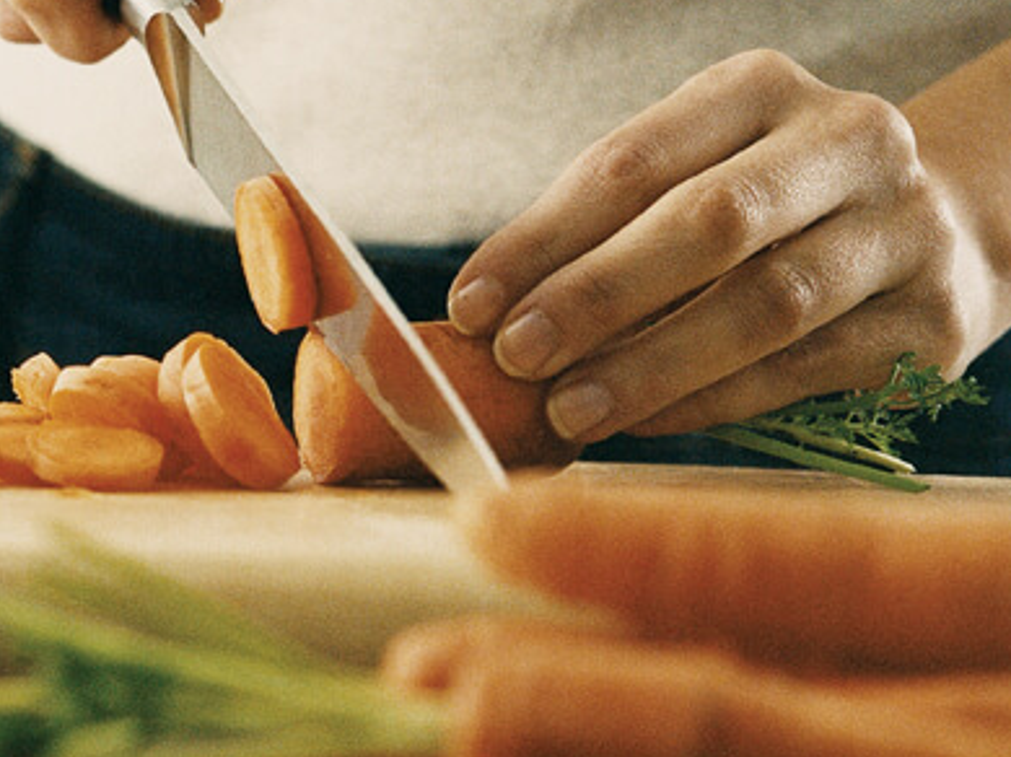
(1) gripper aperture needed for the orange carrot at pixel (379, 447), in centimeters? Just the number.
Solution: 4.0
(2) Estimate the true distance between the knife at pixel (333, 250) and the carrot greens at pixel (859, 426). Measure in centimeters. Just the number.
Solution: 17.4
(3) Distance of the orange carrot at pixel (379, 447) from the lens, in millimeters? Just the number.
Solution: 749
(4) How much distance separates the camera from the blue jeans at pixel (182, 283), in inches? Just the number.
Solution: 35.1
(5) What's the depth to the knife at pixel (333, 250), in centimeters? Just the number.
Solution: 70.3
